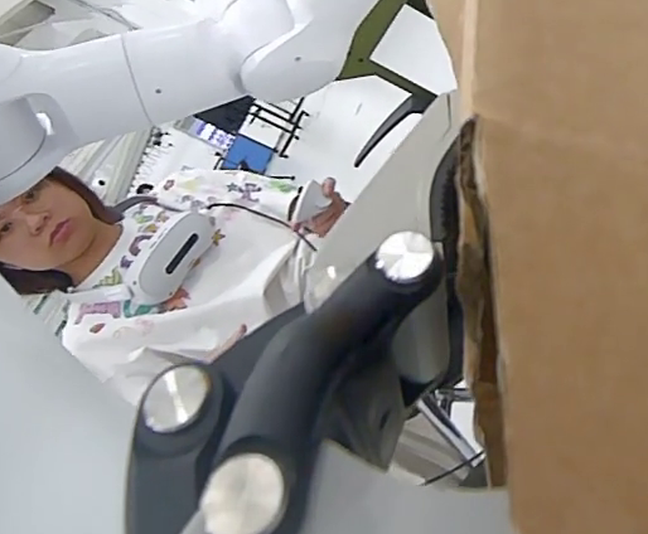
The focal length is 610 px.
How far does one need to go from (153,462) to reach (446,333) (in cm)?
3.7

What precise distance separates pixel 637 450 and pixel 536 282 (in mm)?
19

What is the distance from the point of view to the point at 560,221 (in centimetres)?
6.3

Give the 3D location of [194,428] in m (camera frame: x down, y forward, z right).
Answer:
(0.018, 0.083, -0.014)

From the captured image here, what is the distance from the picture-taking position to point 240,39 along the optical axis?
57.2cm

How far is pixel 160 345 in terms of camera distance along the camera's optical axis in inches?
40.87

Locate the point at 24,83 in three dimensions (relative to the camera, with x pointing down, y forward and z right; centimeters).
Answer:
(-15.6, 56.3, -25.3)

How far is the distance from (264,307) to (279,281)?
4.4 centimetres

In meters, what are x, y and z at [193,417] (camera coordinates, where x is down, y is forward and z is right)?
(0.017, 0.084, -0.015)

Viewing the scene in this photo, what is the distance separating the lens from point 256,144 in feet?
18.834

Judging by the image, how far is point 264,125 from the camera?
229.41 inches

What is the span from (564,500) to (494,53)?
0.160 feet

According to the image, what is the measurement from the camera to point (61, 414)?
51.9cm

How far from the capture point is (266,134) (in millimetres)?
5804

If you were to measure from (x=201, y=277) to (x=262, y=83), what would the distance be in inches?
20.92

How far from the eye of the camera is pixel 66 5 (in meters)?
5.582

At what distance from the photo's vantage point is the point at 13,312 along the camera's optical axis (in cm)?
50.9

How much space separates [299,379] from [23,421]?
46.4cm
